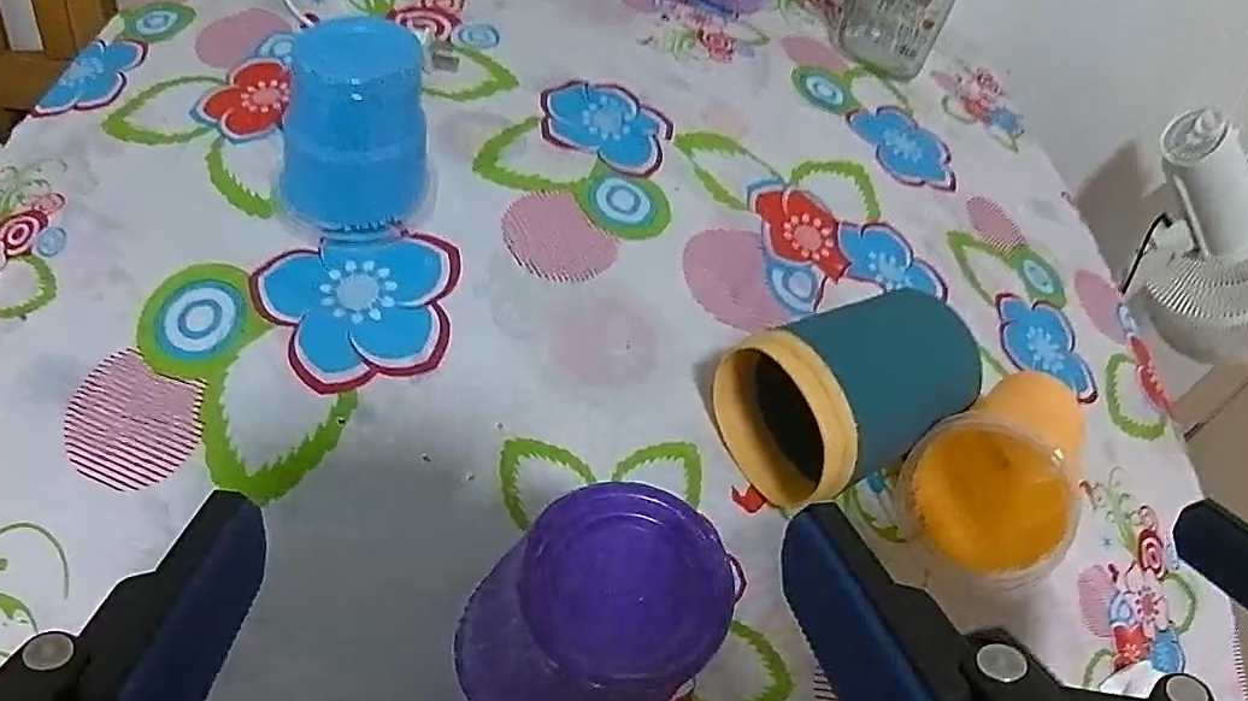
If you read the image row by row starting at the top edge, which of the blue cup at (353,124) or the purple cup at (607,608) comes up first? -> The blue cup.
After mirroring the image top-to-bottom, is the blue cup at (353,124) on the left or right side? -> Left.
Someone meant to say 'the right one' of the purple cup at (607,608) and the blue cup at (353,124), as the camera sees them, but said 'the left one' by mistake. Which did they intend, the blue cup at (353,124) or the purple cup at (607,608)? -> The purple cup.
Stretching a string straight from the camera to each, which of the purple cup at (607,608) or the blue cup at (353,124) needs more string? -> The blue cup.
